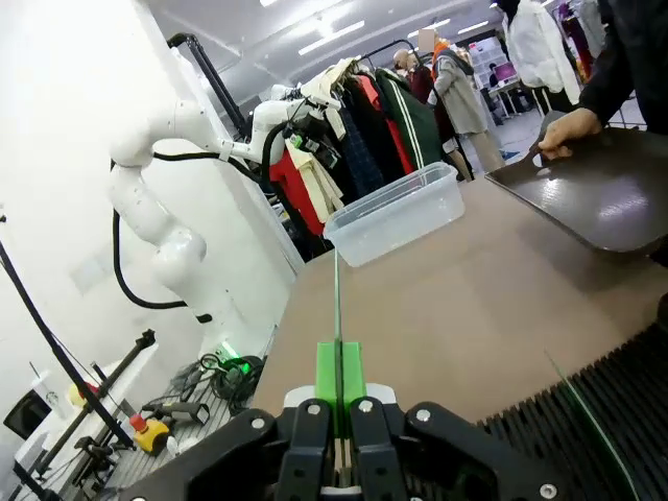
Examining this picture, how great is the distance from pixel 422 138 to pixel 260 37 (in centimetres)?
283.7

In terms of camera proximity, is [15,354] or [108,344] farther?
[108,344]

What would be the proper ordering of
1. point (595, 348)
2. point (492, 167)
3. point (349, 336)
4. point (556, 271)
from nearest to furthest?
point (595, 348) < point (556, 271) < point (349, 336) < point (492, 167)

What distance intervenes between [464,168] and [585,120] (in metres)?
3.199

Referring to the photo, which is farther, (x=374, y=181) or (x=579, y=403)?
(x=374, y=181)

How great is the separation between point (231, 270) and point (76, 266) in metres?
1.161

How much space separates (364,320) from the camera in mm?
597

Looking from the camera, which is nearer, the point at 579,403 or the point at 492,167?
the point at 579,403

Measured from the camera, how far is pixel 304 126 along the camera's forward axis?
86.0cm

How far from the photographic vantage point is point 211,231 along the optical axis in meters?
1.990

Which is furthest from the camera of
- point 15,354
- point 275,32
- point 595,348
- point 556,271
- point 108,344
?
point 275,32

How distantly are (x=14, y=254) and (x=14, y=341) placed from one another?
71.7cm

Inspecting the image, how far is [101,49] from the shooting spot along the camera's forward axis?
167.6 centimetres

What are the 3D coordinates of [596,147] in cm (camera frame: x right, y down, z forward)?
(45.9, -19.5, 52.8)

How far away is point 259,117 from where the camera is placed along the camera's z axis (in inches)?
37.18

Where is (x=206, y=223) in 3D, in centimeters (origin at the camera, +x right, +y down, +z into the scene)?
(-70.6, -19.2, 198.0)

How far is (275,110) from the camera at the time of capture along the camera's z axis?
36.59 inches

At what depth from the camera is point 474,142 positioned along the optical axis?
3047 mm

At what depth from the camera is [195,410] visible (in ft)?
2.585

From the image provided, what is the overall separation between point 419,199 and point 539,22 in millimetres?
1884

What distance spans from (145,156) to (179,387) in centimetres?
66.6

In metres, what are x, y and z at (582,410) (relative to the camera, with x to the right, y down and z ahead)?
(0.196, 0.120, 0.235)

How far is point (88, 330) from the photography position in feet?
7.467
